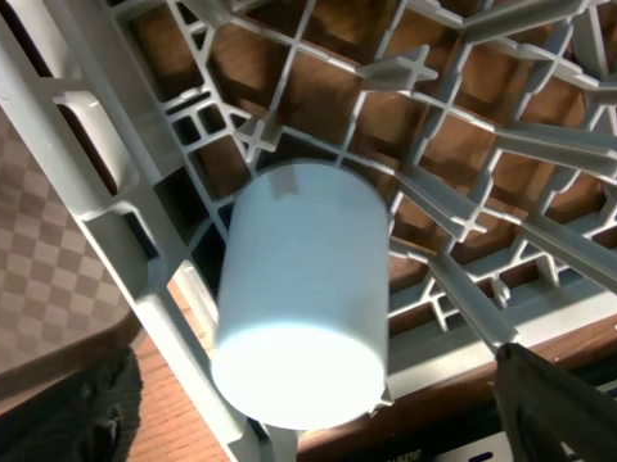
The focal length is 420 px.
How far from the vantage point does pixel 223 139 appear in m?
0.208

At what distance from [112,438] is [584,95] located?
0.246 m

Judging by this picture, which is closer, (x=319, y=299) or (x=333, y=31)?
(x=319, y=299)

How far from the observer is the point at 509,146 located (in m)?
0.194

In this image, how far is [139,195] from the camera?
14.9 cm

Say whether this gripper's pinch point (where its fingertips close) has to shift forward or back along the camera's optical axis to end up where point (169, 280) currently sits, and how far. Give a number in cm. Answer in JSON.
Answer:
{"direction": "forward", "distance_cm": 5.1}

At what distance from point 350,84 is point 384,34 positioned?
0.028 metres

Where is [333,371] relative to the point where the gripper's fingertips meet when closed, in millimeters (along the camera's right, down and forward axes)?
(8, 10, 37)

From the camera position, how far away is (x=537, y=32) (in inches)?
7.83

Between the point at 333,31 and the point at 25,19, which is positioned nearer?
the point at 25,19

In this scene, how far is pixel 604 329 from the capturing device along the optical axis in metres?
0.264

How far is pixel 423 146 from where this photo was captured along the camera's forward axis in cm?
20.2

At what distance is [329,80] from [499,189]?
0.111m

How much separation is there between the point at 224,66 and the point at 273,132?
43mm

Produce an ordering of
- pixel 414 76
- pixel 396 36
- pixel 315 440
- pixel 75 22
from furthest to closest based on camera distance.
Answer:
1. pixel 315 440
2. pixel 396 36
3. pixel 75 22
4. pixel 414 76

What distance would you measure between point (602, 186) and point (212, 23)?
0.218 meters

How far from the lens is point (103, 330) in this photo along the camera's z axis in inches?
9.70

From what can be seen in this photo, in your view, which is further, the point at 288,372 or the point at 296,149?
the point at 296,149

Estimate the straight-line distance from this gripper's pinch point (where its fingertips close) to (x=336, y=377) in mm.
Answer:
41

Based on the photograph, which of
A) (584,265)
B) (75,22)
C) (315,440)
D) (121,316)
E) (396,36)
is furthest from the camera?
(315,440)

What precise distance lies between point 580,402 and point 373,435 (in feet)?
0.795

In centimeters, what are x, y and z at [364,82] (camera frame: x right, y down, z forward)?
(2.5, -6.7, 18.8)

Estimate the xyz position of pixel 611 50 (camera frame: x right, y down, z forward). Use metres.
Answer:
(0.147, -0.088, 0.200)

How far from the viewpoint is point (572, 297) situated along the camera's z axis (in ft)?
0.737

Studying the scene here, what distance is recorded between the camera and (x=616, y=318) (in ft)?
0.861

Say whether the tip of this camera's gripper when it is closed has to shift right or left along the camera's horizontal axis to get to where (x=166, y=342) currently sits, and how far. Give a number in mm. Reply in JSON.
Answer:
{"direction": "left", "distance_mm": 47}

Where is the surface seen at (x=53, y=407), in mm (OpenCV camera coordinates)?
(-40, 28, 65)
